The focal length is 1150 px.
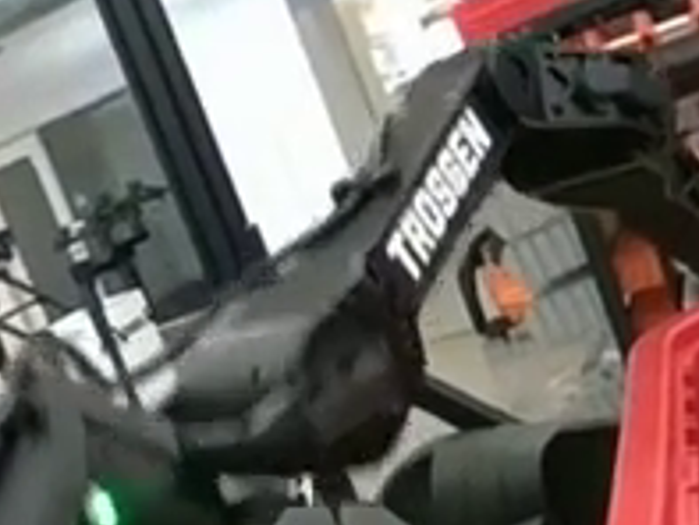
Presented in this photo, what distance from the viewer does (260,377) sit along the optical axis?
0.37 m

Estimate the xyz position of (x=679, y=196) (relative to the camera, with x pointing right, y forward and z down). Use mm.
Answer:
(174, 643, -33)

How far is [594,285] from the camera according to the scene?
2766 mm

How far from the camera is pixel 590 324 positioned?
2.81 meters

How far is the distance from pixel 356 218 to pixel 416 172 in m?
0.03

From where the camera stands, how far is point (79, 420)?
1.057 ft

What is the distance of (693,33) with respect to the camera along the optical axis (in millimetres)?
2289

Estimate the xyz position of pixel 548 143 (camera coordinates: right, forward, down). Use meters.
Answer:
(0.093, 0.573, -0.056)

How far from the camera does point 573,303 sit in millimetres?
2812

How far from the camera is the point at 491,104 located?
0.53 m

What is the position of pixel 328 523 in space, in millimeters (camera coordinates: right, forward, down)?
(-2, 98, 23)

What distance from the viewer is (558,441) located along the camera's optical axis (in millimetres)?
739

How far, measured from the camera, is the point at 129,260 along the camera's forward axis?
470.8cm
